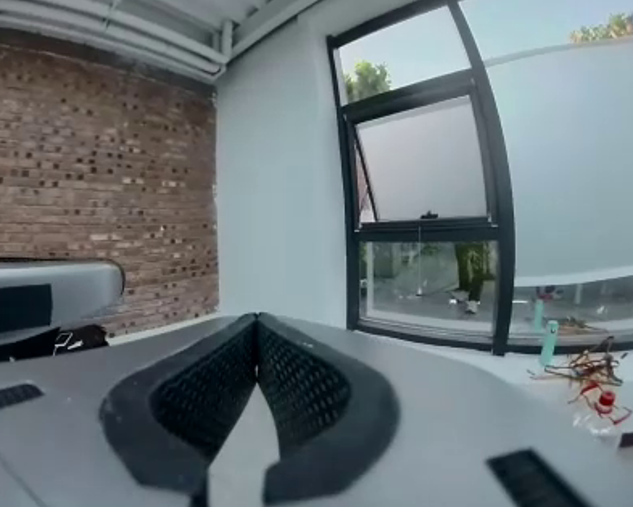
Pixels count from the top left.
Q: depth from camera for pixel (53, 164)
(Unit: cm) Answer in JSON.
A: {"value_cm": 88}
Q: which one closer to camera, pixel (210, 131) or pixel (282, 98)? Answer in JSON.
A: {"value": "pixel (282, 98)"}
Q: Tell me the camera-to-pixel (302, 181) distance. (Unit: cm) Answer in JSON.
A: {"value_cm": 149}
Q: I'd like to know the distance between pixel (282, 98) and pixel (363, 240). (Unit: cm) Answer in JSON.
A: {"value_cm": 113}
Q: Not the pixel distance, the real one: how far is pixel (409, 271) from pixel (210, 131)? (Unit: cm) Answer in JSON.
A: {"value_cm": 197}
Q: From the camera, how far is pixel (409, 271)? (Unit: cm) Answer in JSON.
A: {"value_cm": 164}
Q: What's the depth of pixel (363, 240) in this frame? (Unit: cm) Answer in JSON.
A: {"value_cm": 163}
